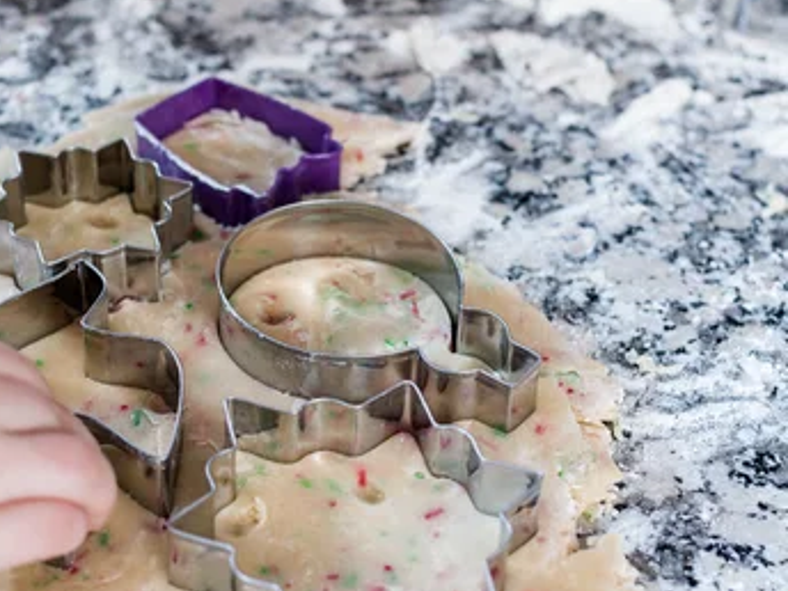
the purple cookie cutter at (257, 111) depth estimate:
71.9 cm
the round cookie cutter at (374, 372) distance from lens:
59.6 cm
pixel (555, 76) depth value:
75.8 cm
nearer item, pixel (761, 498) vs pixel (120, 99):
Pixel (761, 498)
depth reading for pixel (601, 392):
62.3 cm
